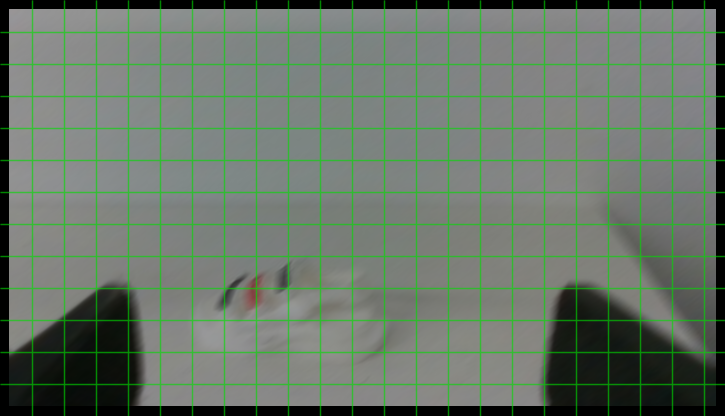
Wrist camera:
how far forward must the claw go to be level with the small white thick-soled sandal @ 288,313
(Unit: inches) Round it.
Estimated 11in.

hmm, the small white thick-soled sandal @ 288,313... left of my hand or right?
Hmm, left.

